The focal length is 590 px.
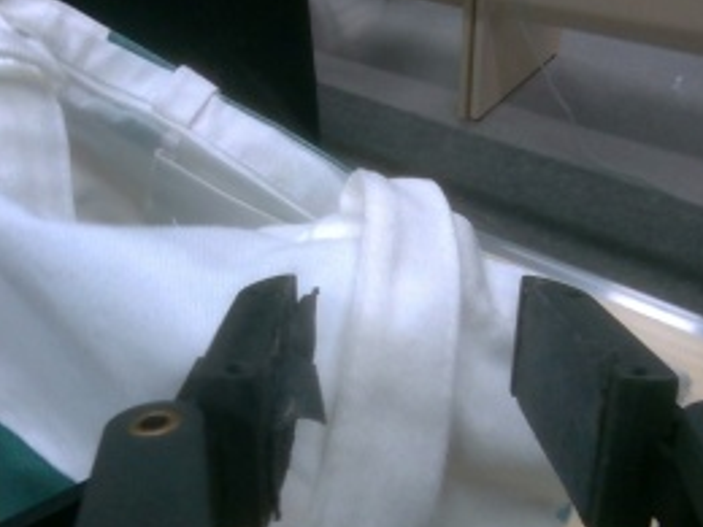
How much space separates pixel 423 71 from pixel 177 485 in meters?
1.98

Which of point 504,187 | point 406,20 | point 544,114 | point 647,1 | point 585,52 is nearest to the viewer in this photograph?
point 647,1

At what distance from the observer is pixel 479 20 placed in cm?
151.7

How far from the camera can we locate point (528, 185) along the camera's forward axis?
1.46 meters

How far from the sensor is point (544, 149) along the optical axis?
5.100ft

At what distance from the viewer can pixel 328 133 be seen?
1.71m

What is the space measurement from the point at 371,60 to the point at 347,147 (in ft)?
1.71

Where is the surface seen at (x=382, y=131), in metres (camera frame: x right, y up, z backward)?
(0.089, 0.377, -1.692)

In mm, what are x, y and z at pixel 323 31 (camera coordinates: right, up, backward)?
(-105, 868, -2220)

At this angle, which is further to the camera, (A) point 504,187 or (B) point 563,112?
(B) point 563,112

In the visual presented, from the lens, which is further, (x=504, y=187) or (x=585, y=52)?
(x=585, y=52)

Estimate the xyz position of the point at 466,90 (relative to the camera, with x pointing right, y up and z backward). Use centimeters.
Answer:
(32.0, 48.0, -164.8)

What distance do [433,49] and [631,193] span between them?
0.92 m

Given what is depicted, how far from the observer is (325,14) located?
7.617 feet

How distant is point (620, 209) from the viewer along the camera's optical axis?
1.36 metres

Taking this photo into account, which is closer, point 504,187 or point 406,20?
point 504,187

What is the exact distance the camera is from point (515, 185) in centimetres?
146.3

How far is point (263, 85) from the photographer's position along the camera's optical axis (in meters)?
1.27

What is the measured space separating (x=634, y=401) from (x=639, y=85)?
1941 mm

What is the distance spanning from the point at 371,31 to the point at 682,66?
3.413 feet

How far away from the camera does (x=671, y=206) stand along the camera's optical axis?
1.35m

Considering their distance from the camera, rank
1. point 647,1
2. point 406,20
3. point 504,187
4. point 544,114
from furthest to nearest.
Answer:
point 406,20 → point 544,114 → point 504,187 → point 647,1

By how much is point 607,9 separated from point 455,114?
19.63 inches
